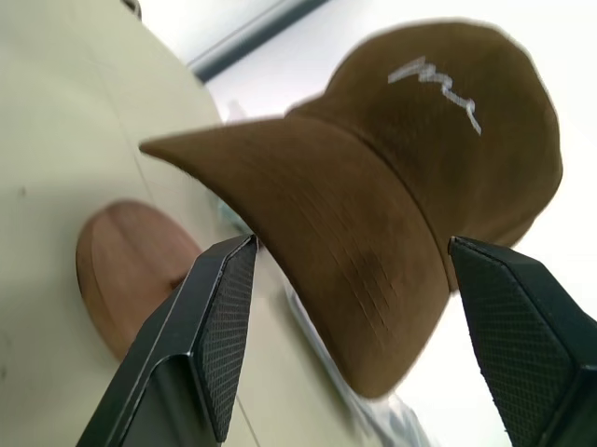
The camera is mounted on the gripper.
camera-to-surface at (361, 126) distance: 6 inches.
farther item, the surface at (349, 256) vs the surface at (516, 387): The surface at (349, 256).
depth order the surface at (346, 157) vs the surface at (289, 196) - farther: The surface at (346, 157).
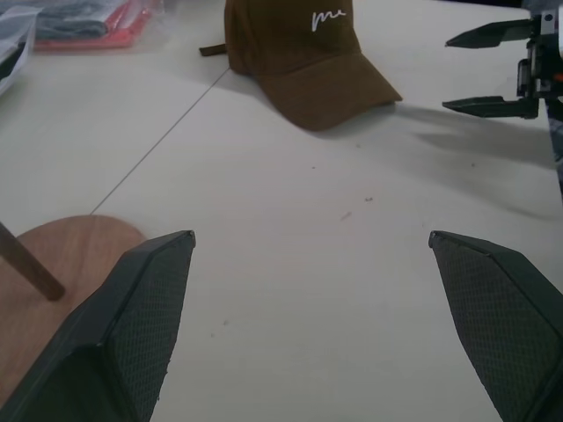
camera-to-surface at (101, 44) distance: 19 inches.
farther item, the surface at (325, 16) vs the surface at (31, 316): The surface at (325, 16).
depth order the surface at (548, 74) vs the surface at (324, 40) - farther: The surface at (324, 40).
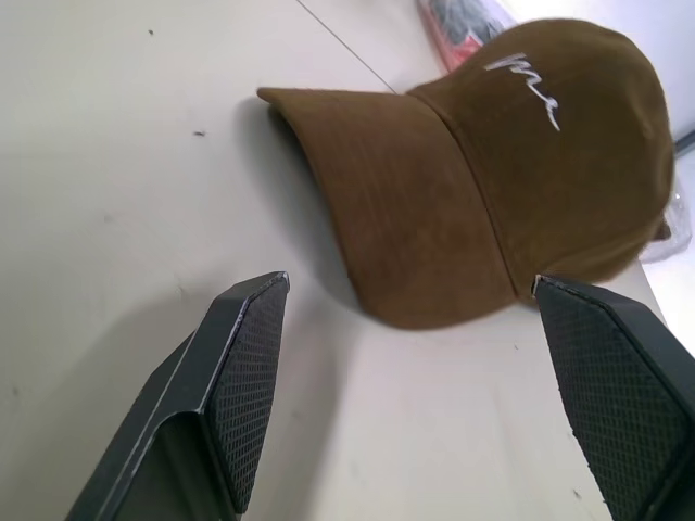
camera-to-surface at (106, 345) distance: 4 inches.
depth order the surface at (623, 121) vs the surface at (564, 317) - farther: The surface at (623, 121).
